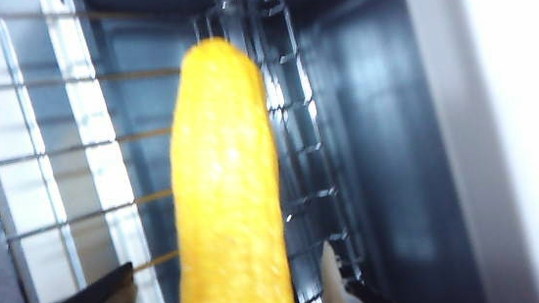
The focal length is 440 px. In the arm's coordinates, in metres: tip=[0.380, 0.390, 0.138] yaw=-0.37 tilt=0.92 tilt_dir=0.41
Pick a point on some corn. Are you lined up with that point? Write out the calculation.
Corn: pixel (230, 250)
Going straight down, the gripper lands at: (232, 274)
Offset right in the picture ≈ -0.003 m
Offset up in the picture ≈ 0.007 m
Picture right, in the arm's axes = (cos(yaw), sin(yaw)) = (cos(-0.37), sin(-0.37)) = (0.932, -0.362)
Picture up, in the arm's axes = (-sin(yaw), cos(yaw)) = (0.362, 0.932)
Move = offset right * picture right + offset up * picture up = -0.003 * (0.932, -0.362) + 0.007 * (0.362, 0.932) = (0.000, 0.008) m
New position = tip + move = (0.380, 0.390) + (0.000, 0.008) = (0.380, 0.398) m
Length of the move = sqrt(0.000^2 + 0.008^2) = 0.008 m
Lined up (within 0.02 m)? 0.008 < 0.02, so yes
